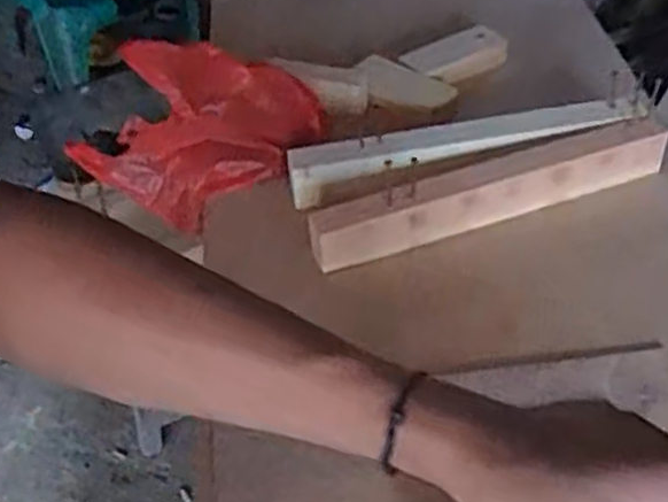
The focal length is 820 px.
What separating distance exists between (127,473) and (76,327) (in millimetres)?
1392

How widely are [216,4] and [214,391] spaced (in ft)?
3.830

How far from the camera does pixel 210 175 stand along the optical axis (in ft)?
3.382

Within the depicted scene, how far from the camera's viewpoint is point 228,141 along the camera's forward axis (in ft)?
3.287

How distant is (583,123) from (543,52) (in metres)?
0.220

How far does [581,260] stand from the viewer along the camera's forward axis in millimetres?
859

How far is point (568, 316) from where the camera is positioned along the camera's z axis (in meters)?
0.842

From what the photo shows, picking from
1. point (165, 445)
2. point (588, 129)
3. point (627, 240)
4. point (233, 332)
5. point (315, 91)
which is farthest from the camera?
point (165, 445)

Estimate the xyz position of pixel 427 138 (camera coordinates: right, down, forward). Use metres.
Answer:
(0.110, -0.133, 0.969)

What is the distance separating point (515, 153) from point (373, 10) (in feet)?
1.727

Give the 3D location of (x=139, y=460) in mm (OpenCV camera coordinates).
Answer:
(-401, 431, 1680)

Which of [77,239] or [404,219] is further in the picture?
[404,219]

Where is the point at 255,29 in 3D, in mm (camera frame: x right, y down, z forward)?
(-137, -386, 1430)

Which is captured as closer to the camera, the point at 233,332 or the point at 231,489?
the point at 233,332

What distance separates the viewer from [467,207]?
0.894m

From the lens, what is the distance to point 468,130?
0.983 m

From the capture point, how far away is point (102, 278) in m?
0.373

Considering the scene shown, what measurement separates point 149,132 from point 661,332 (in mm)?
614

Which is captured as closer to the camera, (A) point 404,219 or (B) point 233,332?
(B) point 233,332

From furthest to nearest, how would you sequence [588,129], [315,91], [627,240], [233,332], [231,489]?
[315,91]
[588,129]
[627,240]
[231,489]
[233,332]

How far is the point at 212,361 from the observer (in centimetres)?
36.0

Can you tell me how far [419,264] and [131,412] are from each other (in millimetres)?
1050

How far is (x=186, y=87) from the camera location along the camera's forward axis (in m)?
0.924
